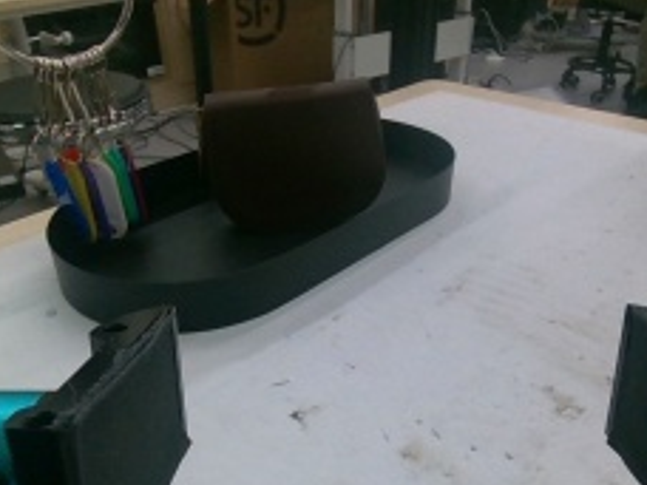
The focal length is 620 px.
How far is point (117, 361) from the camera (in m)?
0.08
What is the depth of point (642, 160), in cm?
52.0
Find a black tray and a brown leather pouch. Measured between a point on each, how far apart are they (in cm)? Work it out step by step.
Black tray: pixel (146, 268), depth ≈ 36.2 cm
Brown leather pouch: pixel (290, 137), depth ≈ 36.2 cm
Difference in the image plane ≈ 11.5 cm
Depth difference = 36.2 − 36.2 = 0.0 cm
Straight-line distance = √(difference in the image plane² + depth difference²) = √(11.5² + 0.0²) = 11.5 cm
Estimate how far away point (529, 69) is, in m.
3.31
